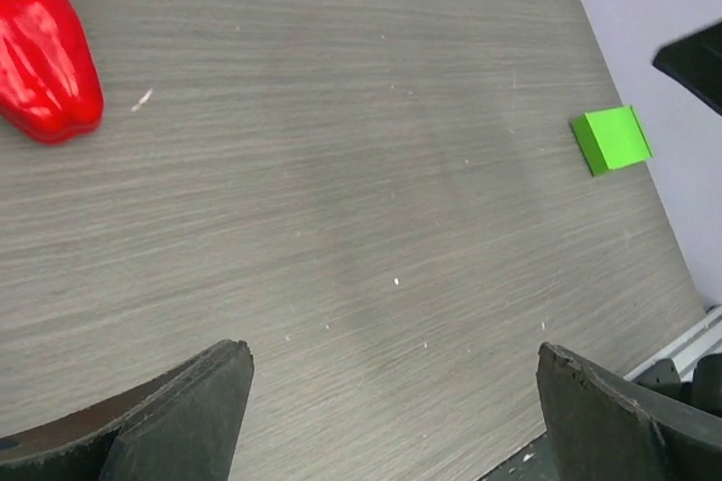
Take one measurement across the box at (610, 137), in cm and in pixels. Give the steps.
True size ≈ 7.9 cm
Opposite edges: (600, 111), (622, 166)
Apparent size = sqrt((622 - 600)^2 + (166 - 111)^2) = 59 px
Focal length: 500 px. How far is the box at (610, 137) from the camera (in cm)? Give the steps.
Distance = focal length * true size / apparent size = 500 * 7.9 / 59 = 66.9 cm
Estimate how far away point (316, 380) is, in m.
0.38
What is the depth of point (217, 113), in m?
0.38
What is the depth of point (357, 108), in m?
0.46
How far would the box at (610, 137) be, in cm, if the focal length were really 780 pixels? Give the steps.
Distance = focal length * true size / apparent size = 780 * 7.9 / 59 = 104.4 cm
